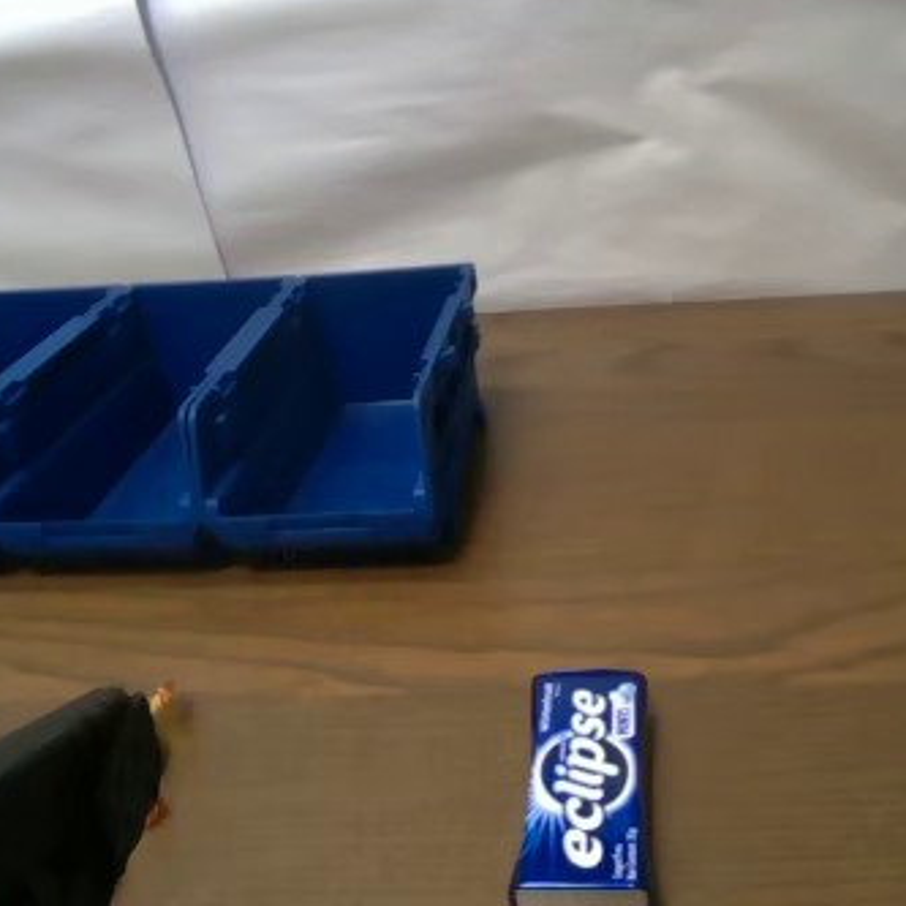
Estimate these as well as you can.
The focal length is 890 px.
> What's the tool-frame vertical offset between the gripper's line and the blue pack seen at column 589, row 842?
0.138m down
